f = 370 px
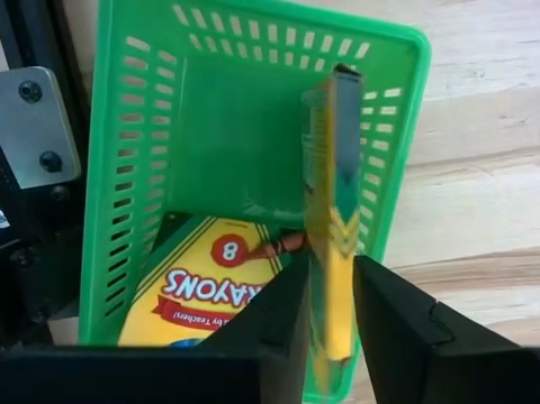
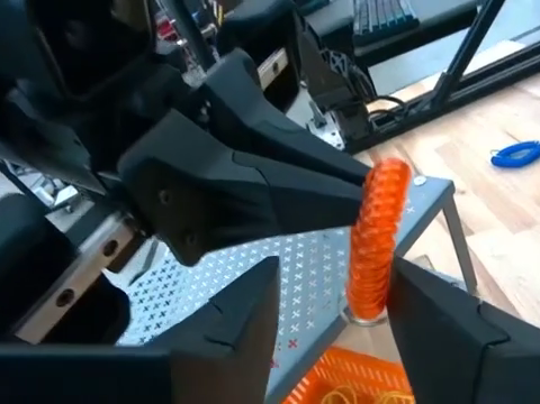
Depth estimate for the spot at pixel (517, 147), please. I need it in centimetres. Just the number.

42.9

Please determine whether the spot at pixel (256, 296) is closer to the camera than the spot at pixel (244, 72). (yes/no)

yes

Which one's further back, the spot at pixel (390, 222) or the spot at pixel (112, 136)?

spot at pixel (112, 136)

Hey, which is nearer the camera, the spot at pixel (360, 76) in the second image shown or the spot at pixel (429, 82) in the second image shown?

spot at pixel (360, 76) in the second image shown

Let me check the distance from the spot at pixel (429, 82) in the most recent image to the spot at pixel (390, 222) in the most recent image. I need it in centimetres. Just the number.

68.4

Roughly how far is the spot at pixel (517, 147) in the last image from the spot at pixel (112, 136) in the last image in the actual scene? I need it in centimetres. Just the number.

47.0

